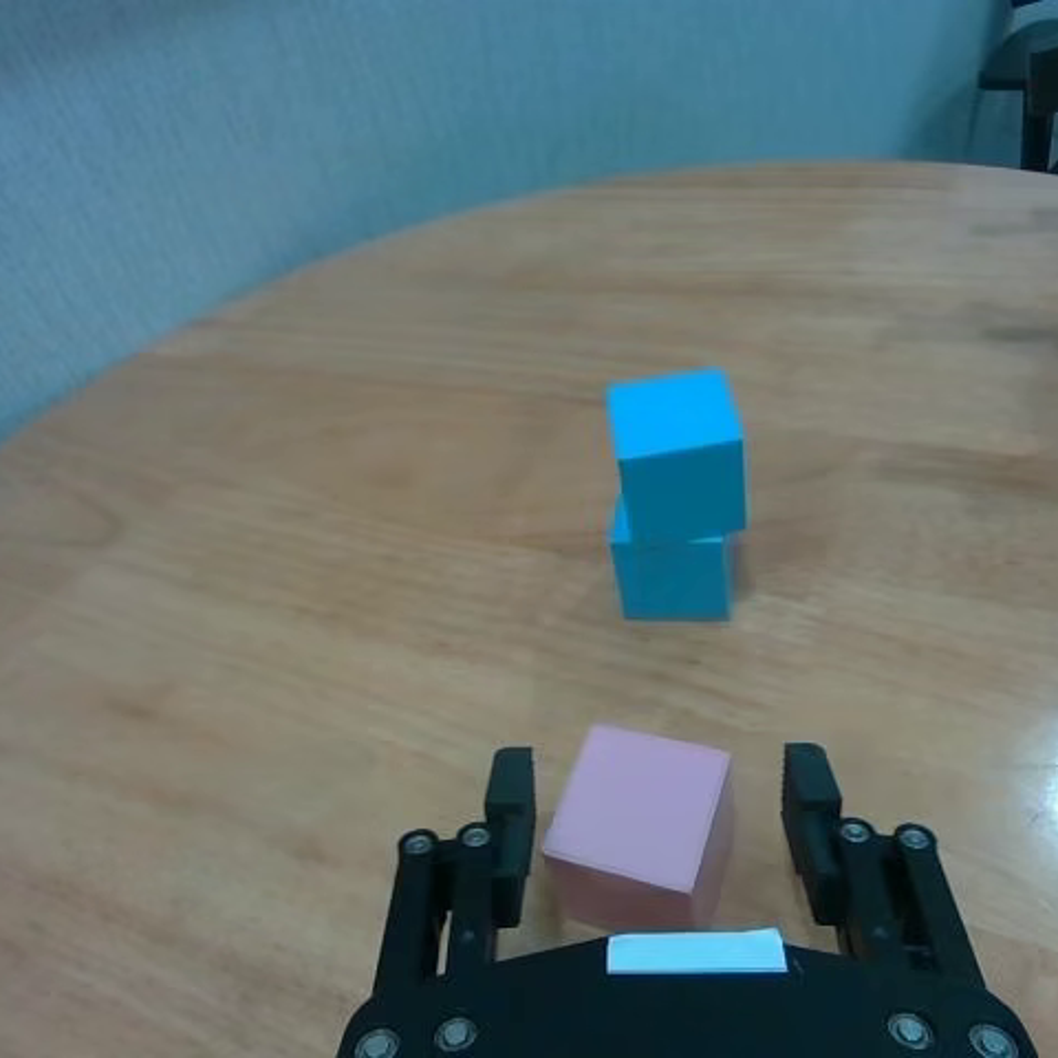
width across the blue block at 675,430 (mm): 28
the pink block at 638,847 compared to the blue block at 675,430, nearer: pink block
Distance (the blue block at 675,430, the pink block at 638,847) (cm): 9
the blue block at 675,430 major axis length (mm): 41
